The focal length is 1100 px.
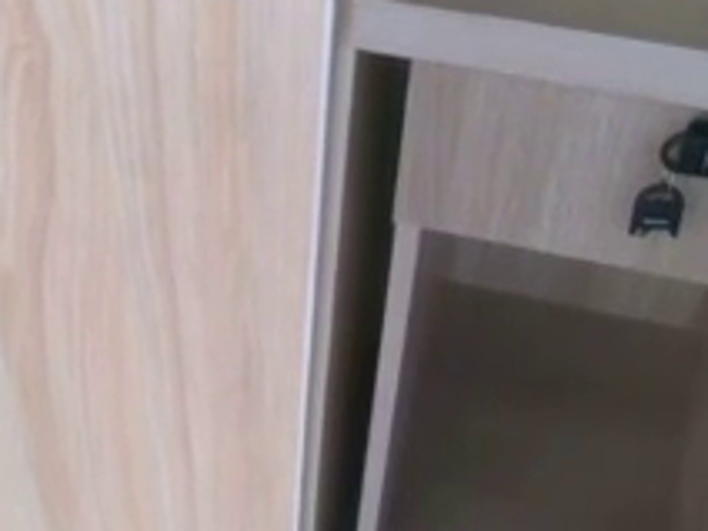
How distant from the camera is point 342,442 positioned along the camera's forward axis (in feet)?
2.63

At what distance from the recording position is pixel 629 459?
1.02 m

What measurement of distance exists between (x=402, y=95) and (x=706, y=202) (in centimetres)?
16.9

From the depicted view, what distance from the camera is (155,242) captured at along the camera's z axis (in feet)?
2.07

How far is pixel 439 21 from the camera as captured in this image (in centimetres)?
50.7

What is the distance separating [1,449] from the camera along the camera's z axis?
803mm

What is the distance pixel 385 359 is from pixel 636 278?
46.1cm

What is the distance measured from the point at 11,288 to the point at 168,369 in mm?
113

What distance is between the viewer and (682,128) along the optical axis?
52.8cm

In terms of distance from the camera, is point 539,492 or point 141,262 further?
point 539,492

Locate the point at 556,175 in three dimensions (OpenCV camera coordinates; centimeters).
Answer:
(10.0, -4.3, 56.5)

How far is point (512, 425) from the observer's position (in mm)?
1033

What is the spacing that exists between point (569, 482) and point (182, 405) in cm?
42.4

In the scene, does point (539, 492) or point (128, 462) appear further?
point (539, 492)

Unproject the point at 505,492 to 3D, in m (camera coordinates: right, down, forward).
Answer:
(0.134, 0.207, 0.983)

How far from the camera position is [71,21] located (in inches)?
21.18
